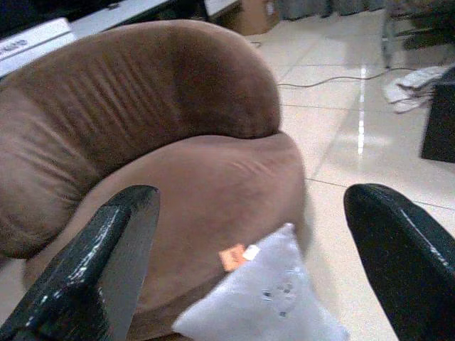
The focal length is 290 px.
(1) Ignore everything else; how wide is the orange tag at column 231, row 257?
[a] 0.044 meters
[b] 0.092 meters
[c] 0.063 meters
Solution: [a] 0.044 meters
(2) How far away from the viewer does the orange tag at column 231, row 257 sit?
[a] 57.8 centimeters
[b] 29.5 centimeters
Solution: [a] 57.8 centimeters
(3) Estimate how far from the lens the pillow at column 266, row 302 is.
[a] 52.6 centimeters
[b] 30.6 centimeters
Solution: [a] 52.6 centimeters
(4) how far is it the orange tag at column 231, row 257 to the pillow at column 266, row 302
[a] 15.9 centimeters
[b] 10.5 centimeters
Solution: [b] 10.5 centimeters
